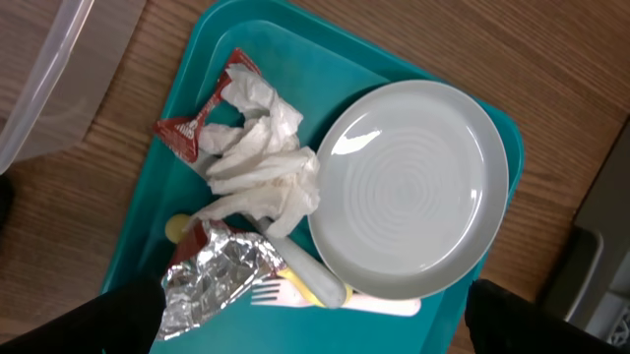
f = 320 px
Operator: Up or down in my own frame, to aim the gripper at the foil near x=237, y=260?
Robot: down
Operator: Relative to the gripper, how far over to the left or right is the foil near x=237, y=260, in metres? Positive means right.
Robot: -0.053
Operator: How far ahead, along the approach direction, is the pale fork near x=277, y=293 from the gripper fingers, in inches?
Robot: 4.9
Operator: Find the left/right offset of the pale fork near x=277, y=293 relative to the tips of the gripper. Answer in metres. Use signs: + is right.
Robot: -0.032
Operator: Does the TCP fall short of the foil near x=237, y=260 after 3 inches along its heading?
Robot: yes
